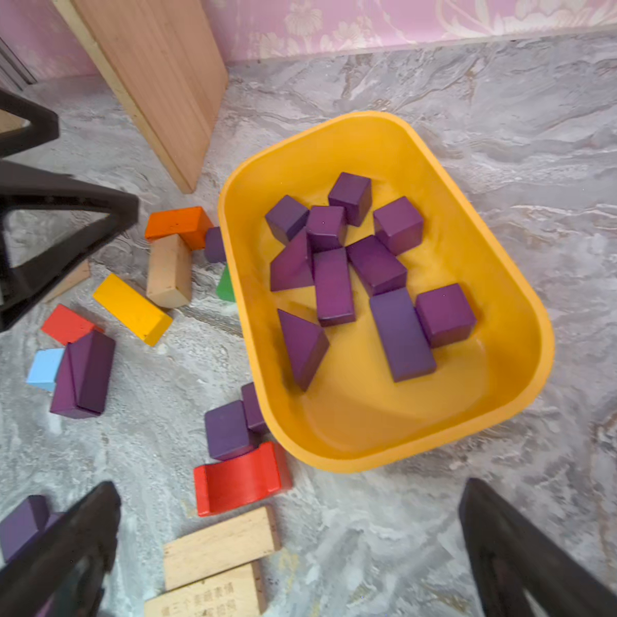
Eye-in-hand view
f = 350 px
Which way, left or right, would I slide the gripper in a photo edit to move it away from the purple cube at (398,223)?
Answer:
left
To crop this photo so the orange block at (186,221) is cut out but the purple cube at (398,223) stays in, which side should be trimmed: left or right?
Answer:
left
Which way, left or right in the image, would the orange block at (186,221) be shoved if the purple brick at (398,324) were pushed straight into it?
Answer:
left
